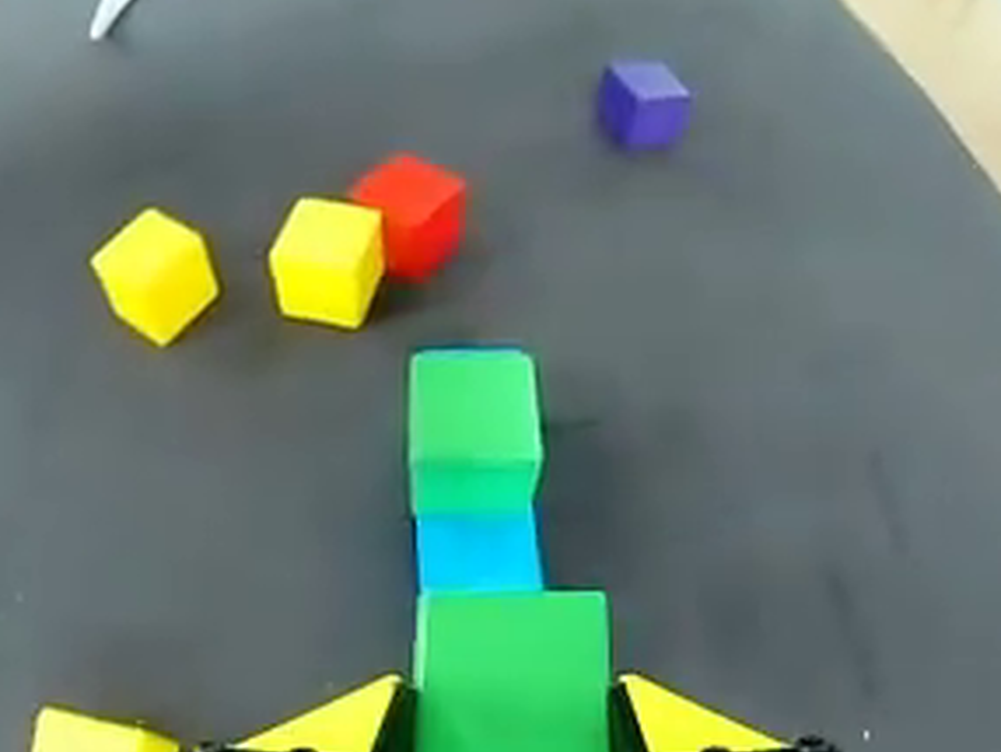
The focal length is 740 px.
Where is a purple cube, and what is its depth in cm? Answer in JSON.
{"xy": [642, 96], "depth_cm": 30.3}
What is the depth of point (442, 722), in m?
0.10
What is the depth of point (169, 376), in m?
0.23
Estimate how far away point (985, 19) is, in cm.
263.6
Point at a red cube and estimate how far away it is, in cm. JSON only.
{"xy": [418, 197], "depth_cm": 25.0}
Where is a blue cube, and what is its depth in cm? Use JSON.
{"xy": [470, 550], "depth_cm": 18.3}
